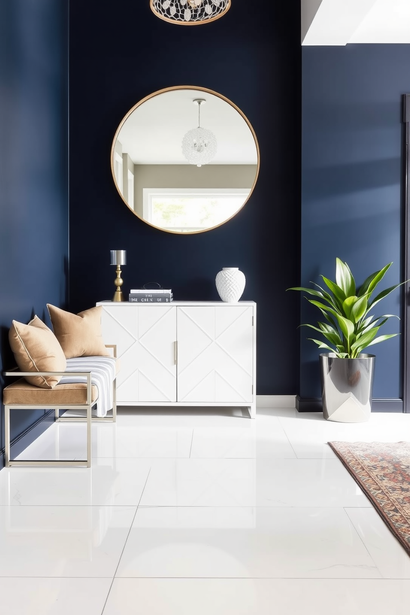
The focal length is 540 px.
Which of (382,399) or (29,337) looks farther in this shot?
(382,399)

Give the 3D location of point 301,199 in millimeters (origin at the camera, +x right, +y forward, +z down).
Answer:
(730, 4066, -818)

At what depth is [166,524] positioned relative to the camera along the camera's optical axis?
2139mm

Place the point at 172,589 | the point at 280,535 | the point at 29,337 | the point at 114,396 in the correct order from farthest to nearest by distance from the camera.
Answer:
the point at 114,396
the point at 29,337
the point at 280,535
the point at 172,589

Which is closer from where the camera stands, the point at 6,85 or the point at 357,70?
the point at 6,85

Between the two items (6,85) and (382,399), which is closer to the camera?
(6,85)

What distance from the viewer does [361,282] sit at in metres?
4.10

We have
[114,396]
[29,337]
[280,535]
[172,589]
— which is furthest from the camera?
[114,396]

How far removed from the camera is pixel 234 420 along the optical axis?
384cm

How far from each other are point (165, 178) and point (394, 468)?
2677 millimetres

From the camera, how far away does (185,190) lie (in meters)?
4.23

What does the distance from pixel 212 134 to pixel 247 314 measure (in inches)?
57.3

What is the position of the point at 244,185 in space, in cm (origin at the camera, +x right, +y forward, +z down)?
(31, 421, -95)

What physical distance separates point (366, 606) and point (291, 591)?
0.22 meters

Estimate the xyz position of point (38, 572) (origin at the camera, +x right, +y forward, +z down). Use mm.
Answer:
(-551, 1782, 874)

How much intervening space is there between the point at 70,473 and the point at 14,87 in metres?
2.15

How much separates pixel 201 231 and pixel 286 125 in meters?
1.07

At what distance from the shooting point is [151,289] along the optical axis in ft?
14.0

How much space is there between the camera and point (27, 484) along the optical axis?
8.43ft

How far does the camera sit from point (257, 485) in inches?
100

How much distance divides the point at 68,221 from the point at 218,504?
2747mm

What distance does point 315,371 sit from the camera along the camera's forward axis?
4.13 metres

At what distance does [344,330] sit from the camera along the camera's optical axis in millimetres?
3777
